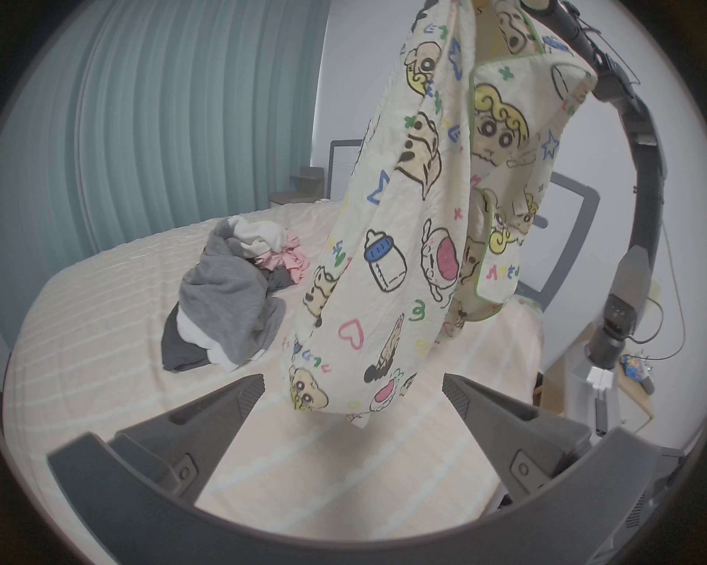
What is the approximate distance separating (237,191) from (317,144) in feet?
2.367

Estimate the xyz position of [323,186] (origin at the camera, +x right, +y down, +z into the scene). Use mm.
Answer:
(-228, -738, 1365)

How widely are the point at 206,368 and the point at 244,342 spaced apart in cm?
9.4

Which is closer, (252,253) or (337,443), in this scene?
(337,443)

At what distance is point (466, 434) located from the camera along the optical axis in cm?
21.6

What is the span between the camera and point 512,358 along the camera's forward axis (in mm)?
335

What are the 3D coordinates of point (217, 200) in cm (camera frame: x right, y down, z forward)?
(-93.9, -56.5, 108.7)

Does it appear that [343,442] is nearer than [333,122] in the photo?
Yes

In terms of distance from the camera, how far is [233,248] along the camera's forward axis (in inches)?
15.05

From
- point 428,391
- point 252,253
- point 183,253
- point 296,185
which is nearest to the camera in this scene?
point 428,391

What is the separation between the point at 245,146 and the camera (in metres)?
1.032

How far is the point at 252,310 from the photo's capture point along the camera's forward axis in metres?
0.301

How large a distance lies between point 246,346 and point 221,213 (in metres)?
1.306

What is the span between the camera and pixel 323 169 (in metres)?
1.302

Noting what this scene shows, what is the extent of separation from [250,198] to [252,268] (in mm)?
1236

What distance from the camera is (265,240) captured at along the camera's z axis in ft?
1.355

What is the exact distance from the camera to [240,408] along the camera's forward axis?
0.068m

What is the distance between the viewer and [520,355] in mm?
340

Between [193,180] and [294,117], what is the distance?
2.886 feet

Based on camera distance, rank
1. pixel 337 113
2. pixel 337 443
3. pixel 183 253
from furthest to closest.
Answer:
pixel 337 113
pixel 183 253
pixel 337 443

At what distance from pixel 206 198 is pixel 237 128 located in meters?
0.523

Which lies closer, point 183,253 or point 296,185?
point 183,253

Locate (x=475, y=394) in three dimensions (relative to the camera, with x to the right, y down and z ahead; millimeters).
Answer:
(52, 47, 64)
